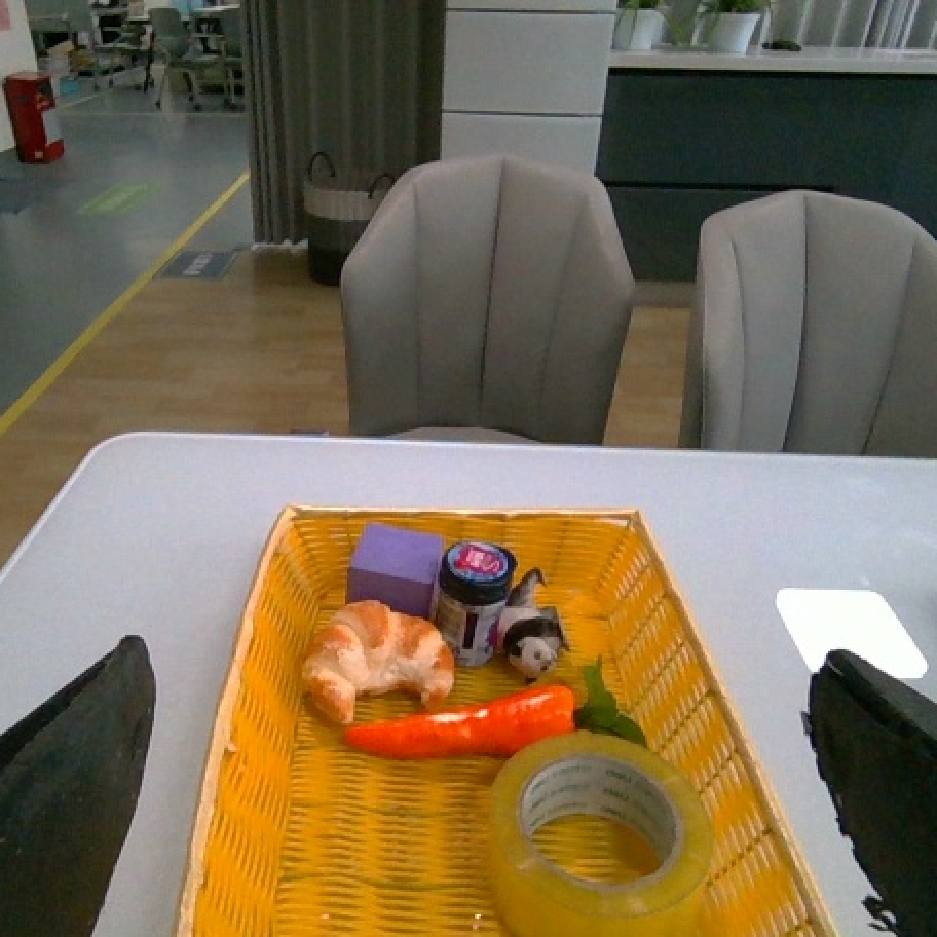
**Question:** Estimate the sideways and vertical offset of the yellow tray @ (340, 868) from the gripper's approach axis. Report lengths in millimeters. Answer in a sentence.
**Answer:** To center the yellow tray @ (340, 868) on the tool axis, the gripper moves 40 millimeters left and 318 millimeters down.

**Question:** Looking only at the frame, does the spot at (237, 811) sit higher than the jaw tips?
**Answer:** No.

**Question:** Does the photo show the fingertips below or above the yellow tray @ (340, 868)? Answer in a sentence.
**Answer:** The fingertips appear above the yellow tray @ (340, 868) in the photo.

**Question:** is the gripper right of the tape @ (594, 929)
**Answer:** No

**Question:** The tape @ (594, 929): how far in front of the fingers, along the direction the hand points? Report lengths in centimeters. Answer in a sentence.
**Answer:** The fingertips would draw level with the tape @ (594, 929) after a forward move of 15.0 centimeters.

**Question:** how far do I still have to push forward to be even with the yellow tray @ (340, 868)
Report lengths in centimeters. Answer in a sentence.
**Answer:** The approach-axis offset between the TCP and the yellow tray @ (340, 868) is 20.3 centimeters.

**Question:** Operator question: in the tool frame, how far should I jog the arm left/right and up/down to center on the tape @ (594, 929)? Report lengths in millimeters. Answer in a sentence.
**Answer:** In the tool frame, pointing the fingers straight at the tape @ (594, 929) calls for a shift of 82 millimeters right and 291 millimeters down.

